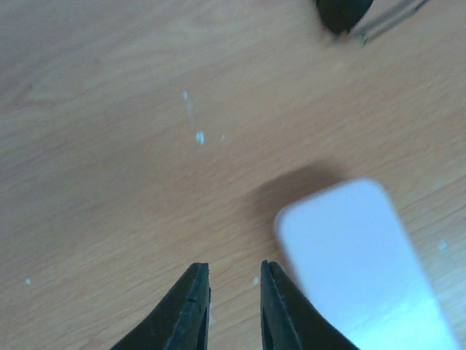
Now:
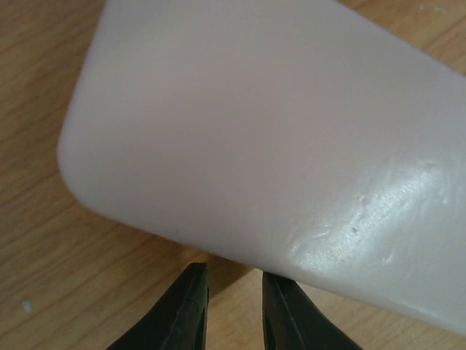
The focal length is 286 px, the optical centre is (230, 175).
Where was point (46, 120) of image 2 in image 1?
[277, 192]
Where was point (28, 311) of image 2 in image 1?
[253, 283]
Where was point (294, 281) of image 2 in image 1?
on the gripper
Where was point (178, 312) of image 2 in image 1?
on the gripper
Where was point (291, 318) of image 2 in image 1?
on the gripper
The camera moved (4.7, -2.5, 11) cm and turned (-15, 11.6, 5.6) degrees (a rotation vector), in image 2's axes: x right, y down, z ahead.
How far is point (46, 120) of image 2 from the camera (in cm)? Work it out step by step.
In image 1: (277, 192)
Lens distortion: small
Without the rotation = (277, 192) rotated by (15, -11.6, -5.6) degrees = (217, 115)
Parallax in x = 217 - 46 = 171 px
Pixels from centre = 217 - 230 = -13 px
Depth = (focal length · move right - pixels from centre · move ahead) / parallax = (286 · 4.7 - (-13) · 11) / 171 = (1344.2 - (-143)) / 171 = 1487.2 / 171 = 8.7 cm
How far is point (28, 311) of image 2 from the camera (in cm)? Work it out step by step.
In image 1: (253, 283)
Lens distortion: small
Without the rotation = (253, 283) rotated by (15, -11.6, -5.6) degrees = (201, 204)
Parallax in x = 201 - 28 = 173 px
Pixels from centre = 201 - 230 = -29 px
Depth = (focal length · move right - pixels from centre · move ahead) / parallax = (286 · 4.7 - (-29) · 11) / 173 = (1344.2 - (-319)) / 173 = 1663.2 / 173 = 9.6 cm
